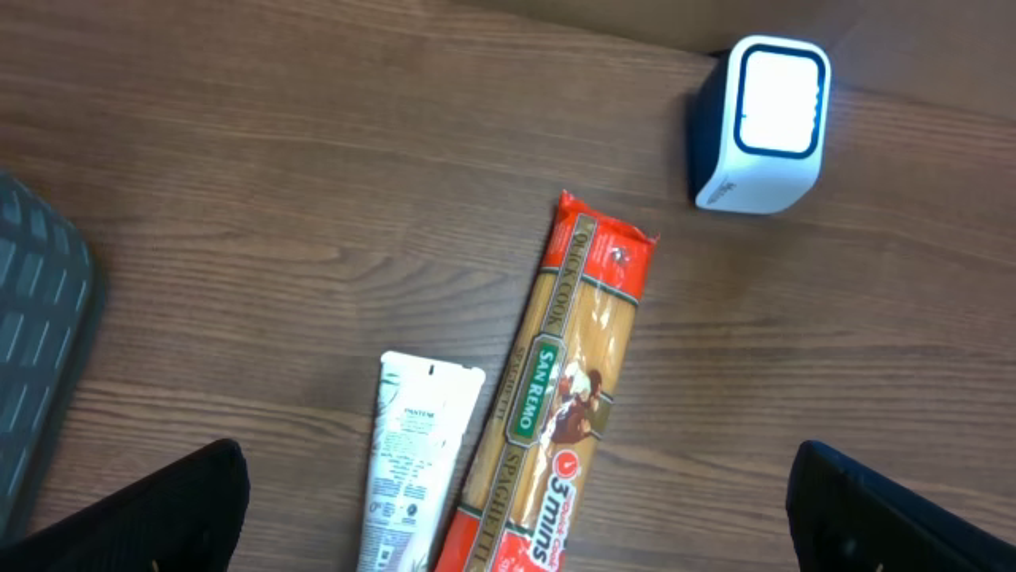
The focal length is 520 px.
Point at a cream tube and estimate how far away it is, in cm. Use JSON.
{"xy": [429, 390], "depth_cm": 36.9}
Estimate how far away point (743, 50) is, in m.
0.399
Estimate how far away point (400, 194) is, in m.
0.422
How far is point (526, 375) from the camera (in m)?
0.364
